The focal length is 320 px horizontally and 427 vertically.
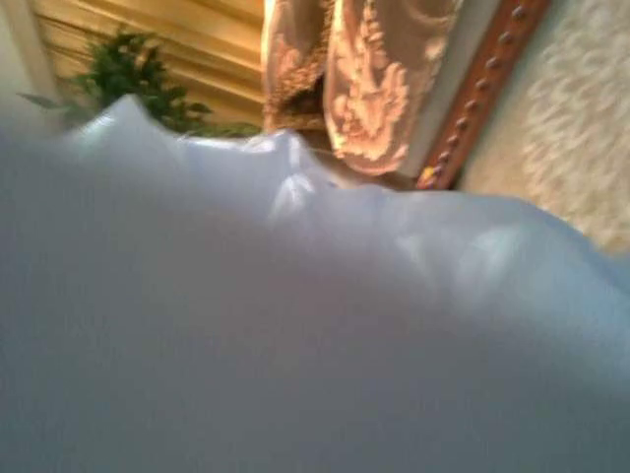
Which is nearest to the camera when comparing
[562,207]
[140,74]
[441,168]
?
[562,207]

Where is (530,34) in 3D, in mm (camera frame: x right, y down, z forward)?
(429, -314, 639)

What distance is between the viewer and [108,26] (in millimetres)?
2277

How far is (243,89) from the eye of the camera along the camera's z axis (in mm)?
2670

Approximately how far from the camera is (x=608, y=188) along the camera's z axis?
1.713ft

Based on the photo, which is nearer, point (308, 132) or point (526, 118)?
point (526, 118)

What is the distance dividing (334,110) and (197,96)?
88.17 inches

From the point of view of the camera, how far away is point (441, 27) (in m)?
0.575

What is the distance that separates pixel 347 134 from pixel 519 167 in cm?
39.9

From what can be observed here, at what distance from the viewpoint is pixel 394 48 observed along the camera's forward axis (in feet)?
2.002

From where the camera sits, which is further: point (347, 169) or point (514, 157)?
point (347, 169)

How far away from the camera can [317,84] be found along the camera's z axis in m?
0.832

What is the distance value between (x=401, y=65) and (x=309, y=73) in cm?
25.7

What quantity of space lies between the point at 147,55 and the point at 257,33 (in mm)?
839

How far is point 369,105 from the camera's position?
686 millimetres

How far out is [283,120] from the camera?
2.893 ft

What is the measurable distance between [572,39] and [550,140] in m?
0.149

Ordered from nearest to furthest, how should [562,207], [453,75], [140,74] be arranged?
[562,207], [453,75], [140,74]

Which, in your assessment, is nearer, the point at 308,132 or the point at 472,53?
the point at 472,53

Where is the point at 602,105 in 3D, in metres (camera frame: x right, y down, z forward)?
(0.497, -0.178, 0.552)

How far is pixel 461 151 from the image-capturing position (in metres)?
0.808

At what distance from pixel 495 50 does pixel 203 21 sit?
2.274 metres

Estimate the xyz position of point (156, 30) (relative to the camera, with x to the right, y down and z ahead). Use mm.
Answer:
(-1187, -1171, 2335)
